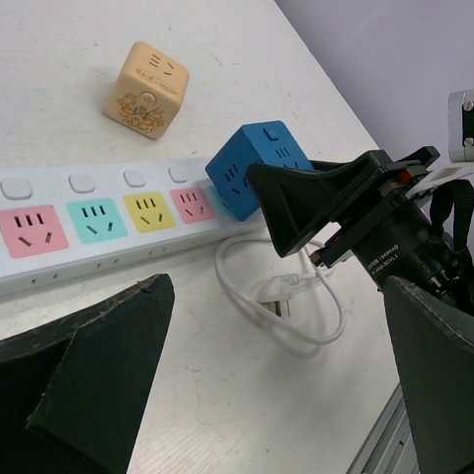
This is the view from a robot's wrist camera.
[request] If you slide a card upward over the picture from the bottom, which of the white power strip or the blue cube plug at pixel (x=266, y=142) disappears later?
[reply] The blue cube plug.
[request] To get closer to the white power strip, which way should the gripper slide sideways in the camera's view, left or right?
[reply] Left.
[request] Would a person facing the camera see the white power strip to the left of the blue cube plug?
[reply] No.
